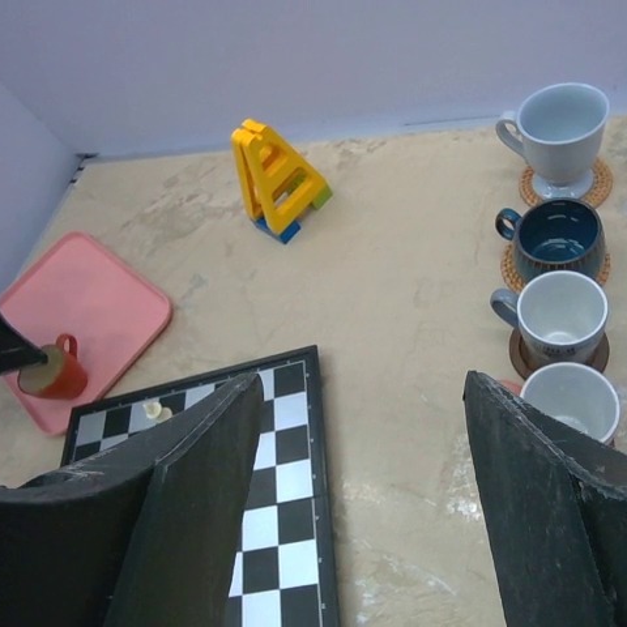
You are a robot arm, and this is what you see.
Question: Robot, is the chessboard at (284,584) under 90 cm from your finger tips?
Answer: Yes.

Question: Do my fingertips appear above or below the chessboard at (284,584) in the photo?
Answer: Above.

